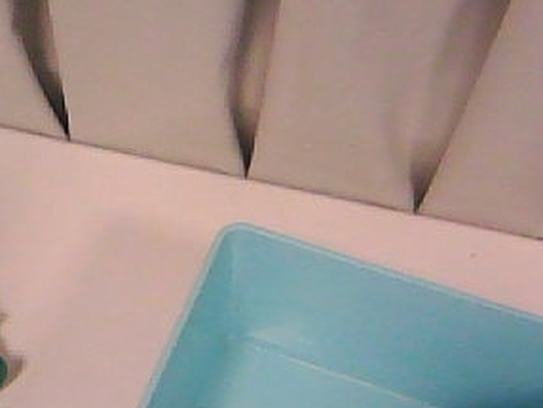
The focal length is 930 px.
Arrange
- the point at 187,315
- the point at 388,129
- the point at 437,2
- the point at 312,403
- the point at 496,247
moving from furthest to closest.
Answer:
1. the point at 496,247
2. the point at 388,129
3. the point at 312,403
4. the point at 437,2
5. the point at 187,315

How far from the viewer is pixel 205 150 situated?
62.4cm

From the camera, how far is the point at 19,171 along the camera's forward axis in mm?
628

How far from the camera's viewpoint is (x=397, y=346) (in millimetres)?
509

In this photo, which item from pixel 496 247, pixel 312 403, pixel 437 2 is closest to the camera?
pixel 437 2

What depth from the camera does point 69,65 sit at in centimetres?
57.2

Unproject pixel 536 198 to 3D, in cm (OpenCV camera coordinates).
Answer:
(16.3, -0.3, 59.1)

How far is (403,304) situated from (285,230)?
15.1 cm

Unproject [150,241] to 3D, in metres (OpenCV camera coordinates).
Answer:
(-0.078, 0.025, 0.601)

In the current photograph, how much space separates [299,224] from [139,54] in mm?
157

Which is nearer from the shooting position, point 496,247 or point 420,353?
point 420,353

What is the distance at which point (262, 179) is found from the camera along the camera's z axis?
2.100 ft

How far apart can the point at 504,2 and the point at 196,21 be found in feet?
0.532

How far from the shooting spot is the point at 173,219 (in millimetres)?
614

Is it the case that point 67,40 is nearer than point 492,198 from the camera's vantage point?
Yes

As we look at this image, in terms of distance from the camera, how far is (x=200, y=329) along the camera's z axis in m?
0.472

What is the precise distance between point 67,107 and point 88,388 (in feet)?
0.632

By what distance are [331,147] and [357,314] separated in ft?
0.432

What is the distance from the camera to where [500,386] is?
50.5 centimetres

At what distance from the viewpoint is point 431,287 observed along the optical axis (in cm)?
46.6

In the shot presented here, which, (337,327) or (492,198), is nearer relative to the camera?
(337,327)

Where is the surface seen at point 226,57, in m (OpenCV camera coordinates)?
(-0.026, -0.084, 0.545)

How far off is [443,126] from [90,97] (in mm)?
221
